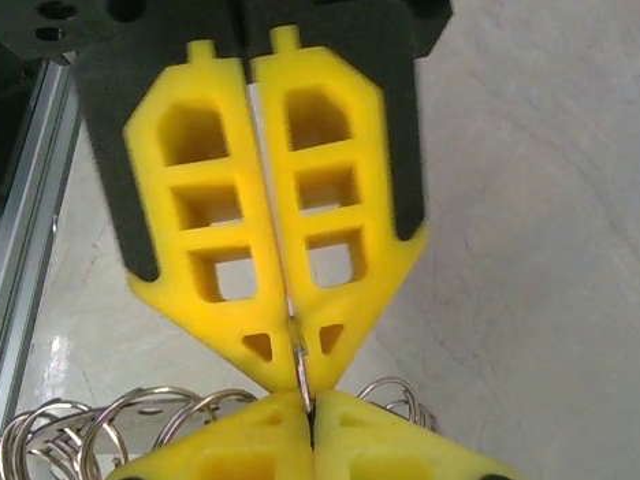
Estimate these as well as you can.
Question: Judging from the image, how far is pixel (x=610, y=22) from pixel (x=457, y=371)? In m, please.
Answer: ~0.392 m.

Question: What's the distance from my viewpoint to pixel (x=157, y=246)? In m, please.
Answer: ~0.087 m.

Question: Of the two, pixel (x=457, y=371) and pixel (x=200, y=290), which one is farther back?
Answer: Pixel (x=457, y=371).

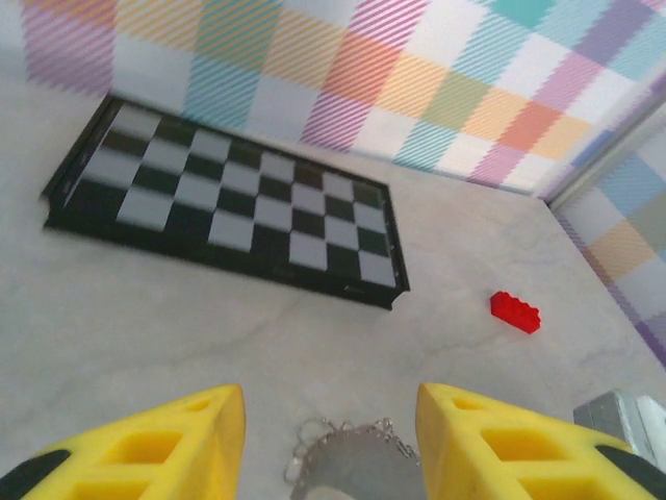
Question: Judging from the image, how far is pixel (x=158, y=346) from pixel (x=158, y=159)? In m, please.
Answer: ~0.192 m.

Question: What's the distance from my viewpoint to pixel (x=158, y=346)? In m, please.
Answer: ~0.337 m.

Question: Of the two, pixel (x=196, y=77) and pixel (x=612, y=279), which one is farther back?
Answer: Pixel (x=612, y=279).

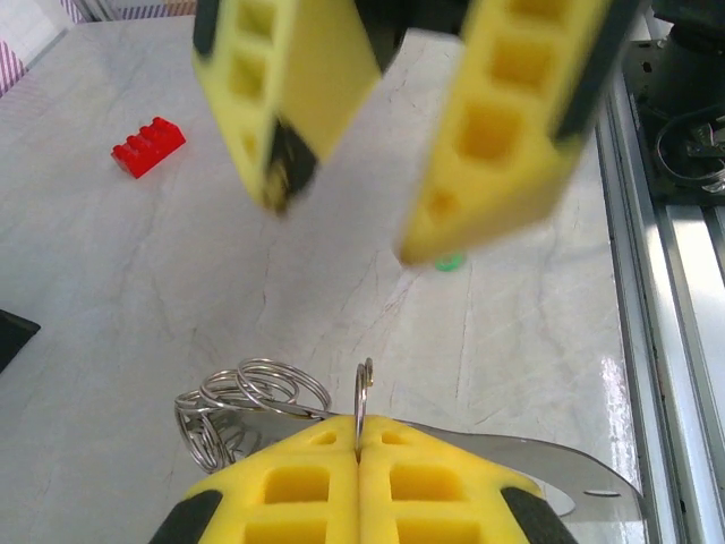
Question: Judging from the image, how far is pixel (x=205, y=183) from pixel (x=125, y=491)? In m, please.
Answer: ~0.260 m.

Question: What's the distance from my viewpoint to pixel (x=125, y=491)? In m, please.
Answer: ~0.261 m.

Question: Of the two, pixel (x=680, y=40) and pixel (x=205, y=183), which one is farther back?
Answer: Pixel (x=205, y=183).

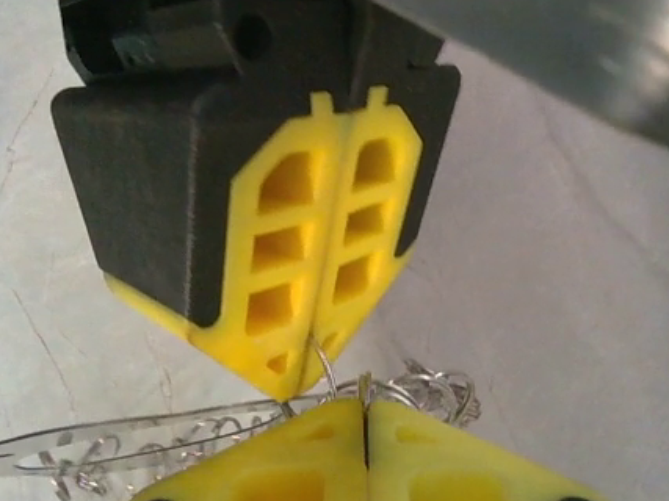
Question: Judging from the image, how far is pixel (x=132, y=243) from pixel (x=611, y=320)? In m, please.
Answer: ~0.332 m.

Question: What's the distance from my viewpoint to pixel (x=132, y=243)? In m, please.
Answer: ~0.102 m.

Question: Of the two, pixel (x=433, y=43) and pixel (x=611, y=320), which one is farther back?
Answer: Pixel (x=611, y=320).

